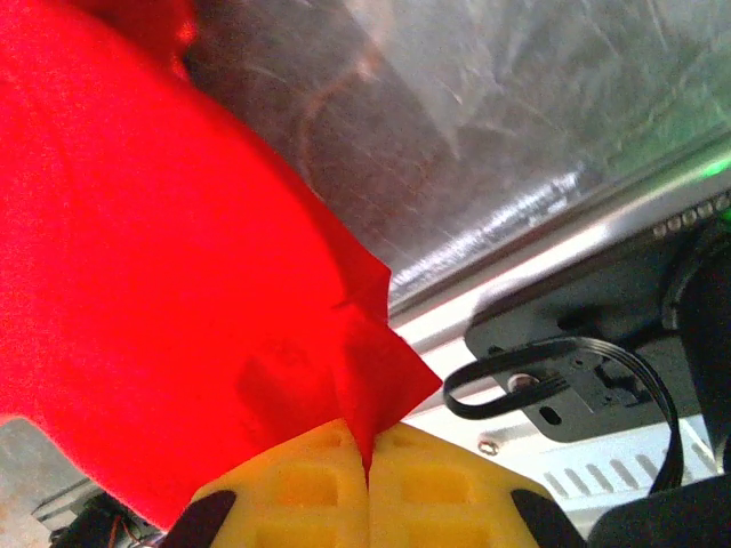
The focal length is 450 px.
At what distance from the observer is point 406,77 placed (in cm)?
14.0

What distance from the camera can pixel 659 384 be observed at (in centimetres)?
16.0

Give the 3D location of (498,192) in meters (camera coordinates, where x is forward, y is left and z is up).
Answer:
(0.151, -0.043, 0.026)

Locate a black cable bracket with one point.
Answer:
(571, 378)

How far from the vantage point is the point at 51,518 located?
64.9 cm

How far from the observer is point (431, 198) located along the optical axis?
0.160 metres

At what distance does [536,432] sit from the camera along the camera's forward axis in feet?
0.660

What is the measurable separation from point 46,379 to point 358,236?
0.164 m

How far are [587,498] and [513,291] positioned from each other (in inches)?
4.70

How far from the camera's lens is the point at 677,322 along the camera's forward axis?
135 millimetres

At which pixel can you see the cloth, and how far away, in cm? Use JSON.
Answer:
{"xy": [138, 287], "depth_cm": 18.2}

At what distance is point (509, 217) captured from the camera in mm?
154

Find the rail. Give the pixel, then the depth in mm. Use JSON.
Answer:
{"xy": [514, 257], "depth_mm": 162}

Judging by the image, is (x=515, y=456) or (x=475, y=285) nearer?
(x=475, y=285)

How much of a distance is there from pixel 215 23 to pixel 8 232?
0.134 metres

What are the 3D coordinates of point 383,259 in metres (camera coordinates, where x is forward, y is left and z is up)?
(0.183, -0.005, 0.004)

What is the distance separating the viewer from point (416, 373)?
110mm

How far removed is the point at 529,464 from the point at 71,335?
223mm

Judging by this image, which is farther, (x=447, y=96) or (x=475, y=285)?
(x=475, y=285)

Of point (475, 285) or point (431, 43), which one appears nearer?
point (431, 43)
